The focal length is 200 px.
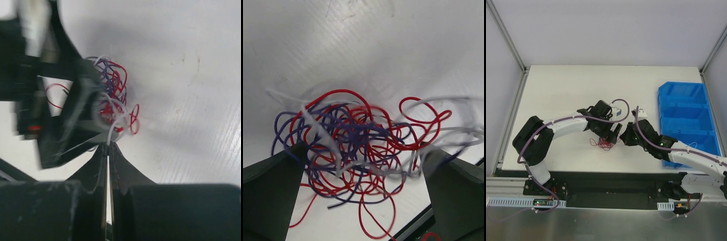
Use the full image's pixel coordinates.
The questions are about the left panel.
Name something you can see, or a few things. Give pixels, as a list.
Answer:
- cables (114, 98)

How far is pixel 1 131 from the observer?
1.171ft

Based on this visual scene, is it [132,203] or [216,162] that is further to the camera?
[216,162]

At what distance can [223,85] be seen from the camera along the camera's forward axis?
0.213 meters

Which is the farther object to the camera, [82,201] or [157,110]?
[157,110]

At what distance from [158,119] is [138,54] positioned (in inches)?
3.41

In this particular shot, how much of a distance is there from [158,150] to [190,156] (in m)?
0.036

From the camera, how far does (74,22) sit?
290mm

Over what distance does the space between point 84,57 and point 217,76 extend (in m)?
0.175

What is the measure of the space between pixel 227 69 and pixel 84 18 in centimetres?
20.4

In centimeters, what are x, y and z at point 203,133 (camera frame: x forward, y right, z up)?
(22.1, 9.1, -1.5)

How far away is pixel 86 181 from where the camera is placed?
77 millimetres

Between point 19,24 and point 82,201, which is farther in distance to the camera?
point 19,24

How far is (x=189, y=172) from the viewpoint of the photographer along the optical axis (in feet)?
0.742

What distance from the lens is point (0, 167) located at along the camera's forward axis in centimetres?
36.2

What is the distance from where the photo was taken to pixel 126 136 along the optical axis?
0.257m

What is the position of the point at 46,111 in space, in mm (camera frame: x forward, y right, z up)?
(146, -56, 7)

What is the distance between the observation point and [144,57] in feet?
0.813
